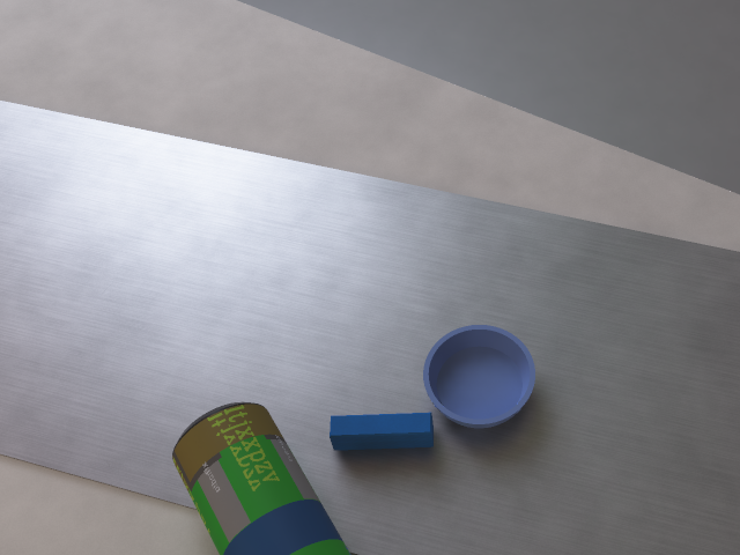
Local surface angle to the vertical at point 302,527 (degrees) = 61
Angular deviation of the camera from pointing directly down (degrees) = 34
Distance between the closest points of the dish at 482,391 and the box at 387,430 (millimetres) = 4
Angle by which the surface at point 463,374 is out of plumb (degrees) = 90
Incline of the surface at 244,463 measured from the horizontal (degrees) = 8
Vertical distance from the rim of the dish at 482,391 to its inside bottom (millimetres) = 13
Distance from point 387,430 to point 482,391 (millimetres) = 60
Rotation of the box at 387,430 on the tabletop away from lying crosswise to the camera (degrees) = 2
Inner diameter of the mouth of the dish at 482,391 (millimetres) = 55
